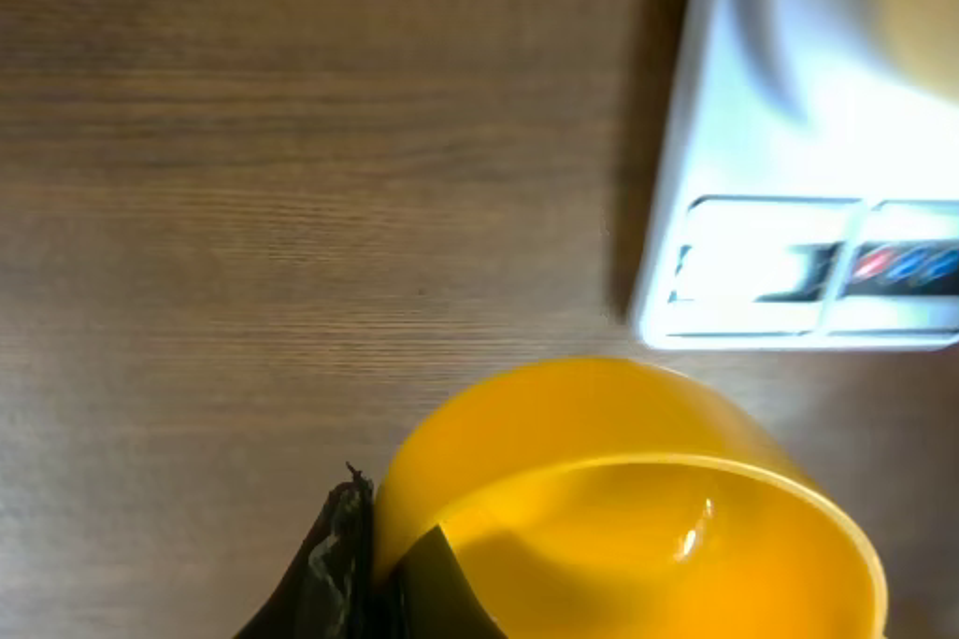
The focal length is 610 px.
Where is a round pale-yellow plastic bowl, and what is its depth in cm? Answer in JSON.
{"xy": [636, 524], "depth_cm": 11.1}
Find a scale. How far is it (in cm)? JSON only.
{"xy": [819, 234], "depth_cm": 22.7}
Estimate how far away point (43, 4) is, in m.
0.192
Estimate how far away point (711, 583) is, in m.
0.107
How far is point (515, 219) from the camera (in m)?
0.232
